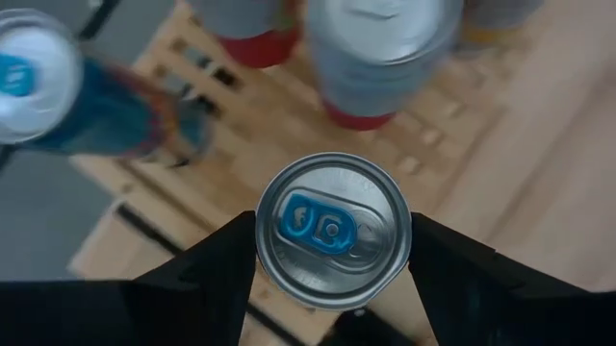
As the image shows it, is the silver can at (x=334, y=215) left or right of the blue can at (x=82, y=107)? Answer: Right.
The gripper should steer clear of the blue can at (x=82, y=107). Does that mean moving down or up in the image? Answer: Down.
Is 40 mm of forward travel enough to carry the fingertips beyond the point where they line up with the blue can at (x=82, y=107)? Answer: Yes.
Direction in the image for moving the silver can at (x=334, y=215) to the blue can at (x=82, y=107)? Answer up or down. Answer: Up.
